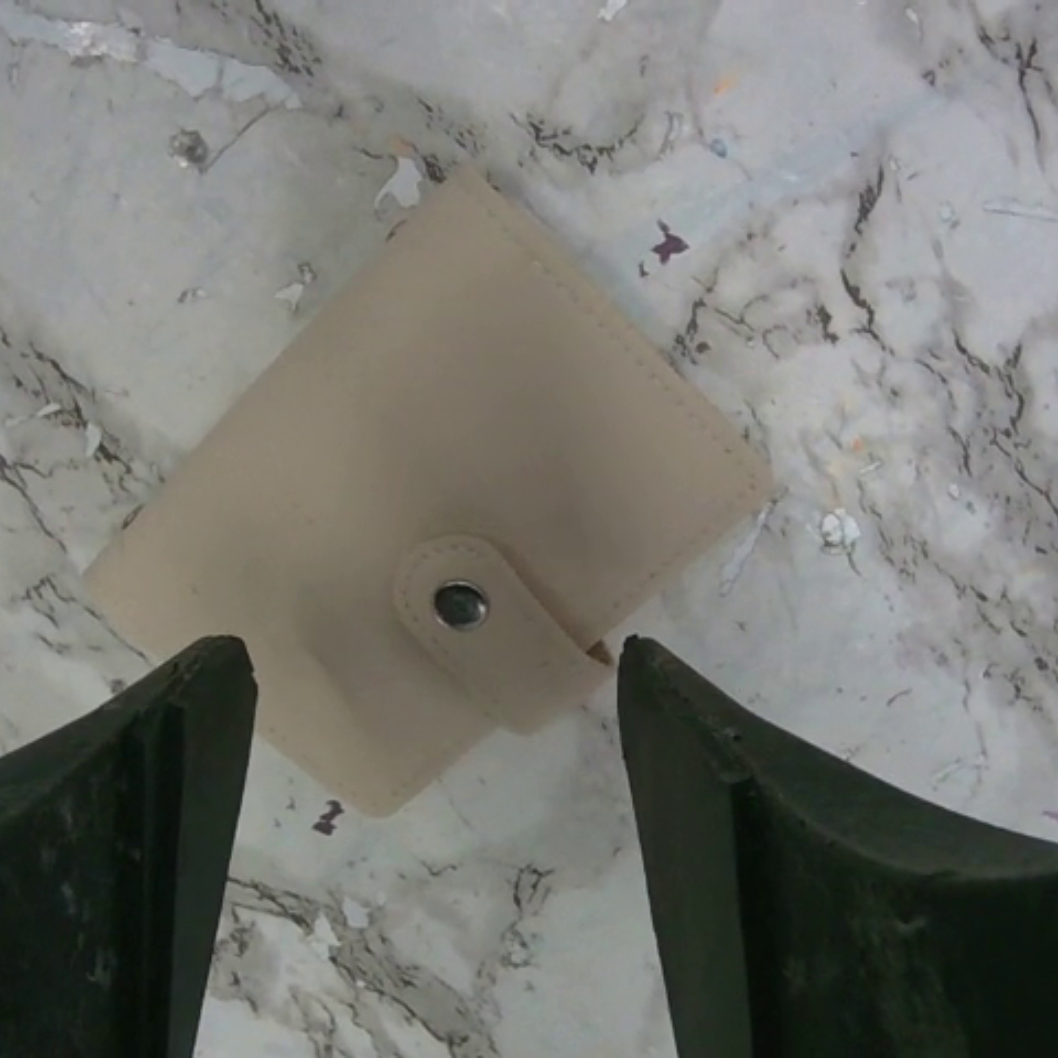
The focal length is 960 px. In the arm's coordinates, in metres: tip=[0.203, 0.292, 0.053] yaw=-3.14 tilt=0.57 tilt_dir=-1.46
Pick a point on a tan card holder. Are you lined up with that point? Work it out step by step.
Tan card holder: pixel (468, 457)
Spot straight below the gripper: (442, 611)
Gap right in the picture ≈ 0.005 m
Gap up in the picture ≈ 0.027 m
Picture right, in the arm's axes = (cos(yaw), sin(yaw)) = (cos(-3.14), sin(-3.14)) = (-1.000, -0.002)
Picture up, in the arm's axes = (-sin(yaw), cos(yaw)) = (0.002, -1.000)
Move = gap right * picture right + gap up * picture up = 0.005 * (-1.000, -0.002) + 0.027 * (0.002, -1.000) = (-0.005, -0.027) m
Target = tip + move = (0.203, 0.292) + (-0.005, -0.027) = (0.198, 0.265) m
Distance to move = sqrt((-0.005)^2 + (-0.027)^2) = 0.027 m
Lined up (within 0.02 m)? 0.027 >= 0.02, so no
